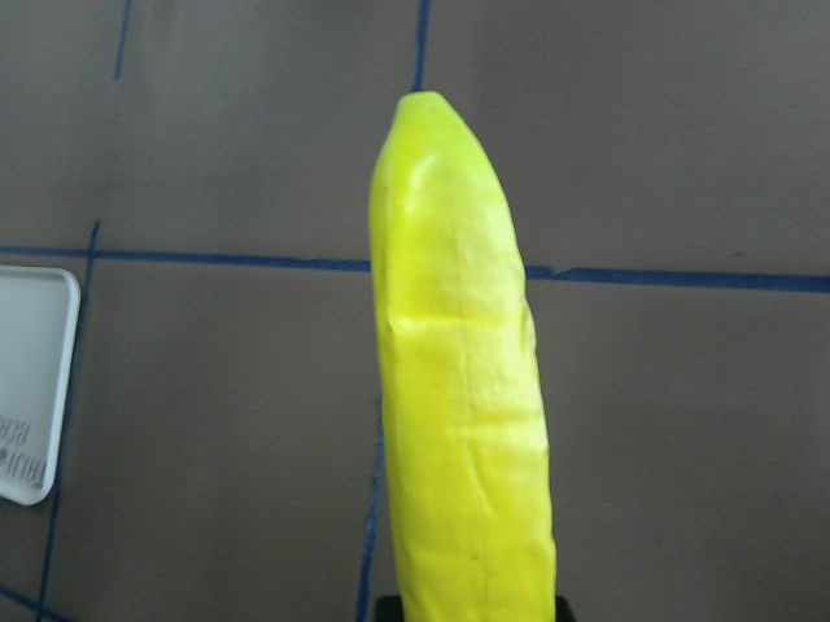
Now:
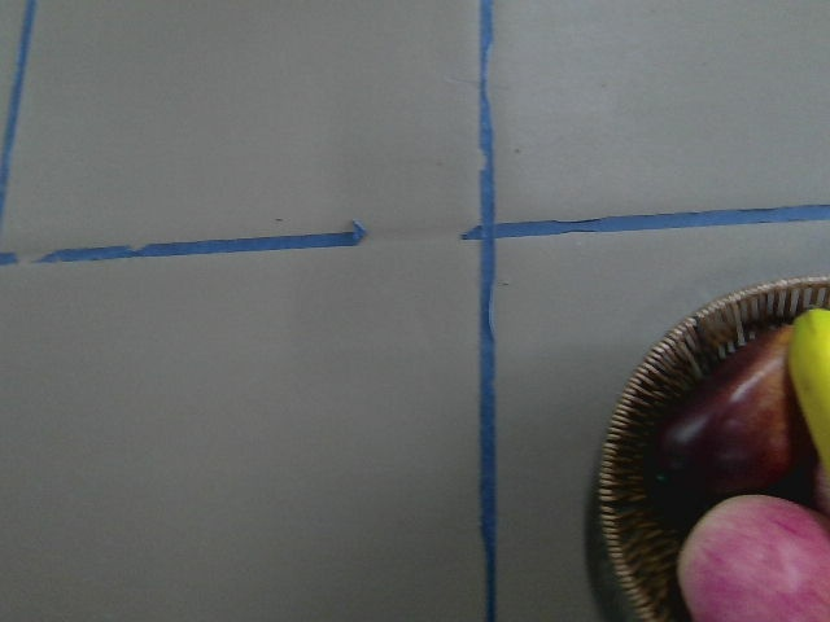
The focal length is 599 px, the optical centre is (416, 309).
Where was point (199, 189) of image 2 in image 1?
[633, 210]
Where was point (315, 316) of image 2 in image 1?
[785, 373]
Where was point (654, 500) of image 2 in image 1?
out of view
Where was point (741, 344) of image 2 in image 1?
out of view
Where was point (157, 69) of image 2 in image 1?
[581, 68]
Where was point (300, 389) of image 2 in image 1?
[761, 453]
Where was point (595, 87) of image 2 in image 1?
out of view
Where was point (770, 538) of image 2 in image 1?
out of view
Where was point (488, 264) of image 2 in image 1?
out of view
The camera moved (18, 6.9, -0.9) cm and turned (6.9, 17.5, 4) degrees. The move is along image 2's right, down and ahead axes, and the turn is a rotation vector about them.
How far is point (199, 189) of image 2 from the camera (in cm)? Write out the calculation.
Match in image 1: (633, 210)
Lens distortion: small
With the camera's turn undone = (633, 210) rotated by (-6.9, -17.5, -4) degrees = (435, 279)
Disparity in x = 435 - 199 = 236 px
Pixels from centre = 435 - 416 = 19 px
Depth = (focal length · move right - pixels from centre · move ahead) / disparity = (599 · 18 - 19 · (-0.9)) / 236 = (10782 - (-17.1)) / 236 = 10799.1 / 236 = 45.8 cm
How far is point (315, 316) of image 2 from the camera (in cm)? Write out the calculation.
Match in image 1: (785, 373)
Lens distortion: small
With the camera's turn undone = (785, 373) rotated by (-6.9, -17.5, -4) degrees = (576, 418)
Disparity in x = 576 - 315 = 261 px
Pixels from centre = 576 - 416 = 160 px
Depth = (focal length · move right - pixels from centre · move ahead) / disparity = (599 · 18 - 160 · (-0.9)) / 261 = (10782 - (-144)) / 261 = 10926 / 261 = 41.9 cm
